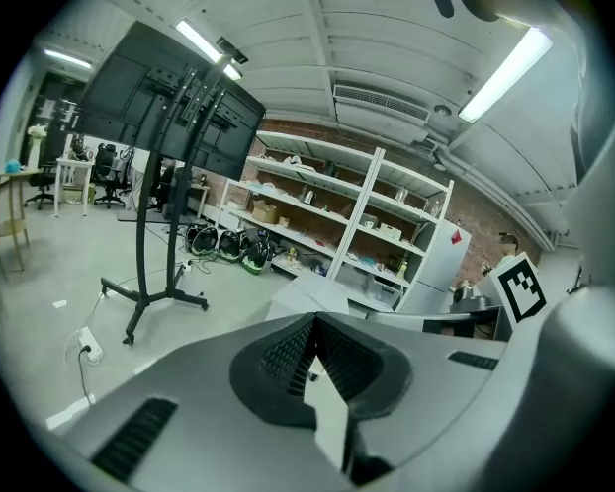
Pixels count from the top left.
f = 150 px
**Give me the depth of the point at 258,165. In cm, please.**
239.1 centimetres

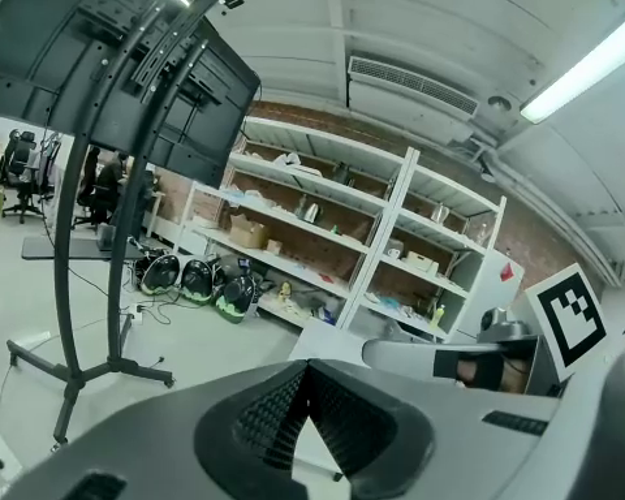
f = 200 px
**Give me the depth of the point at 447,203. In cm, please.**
207.4 centimetres

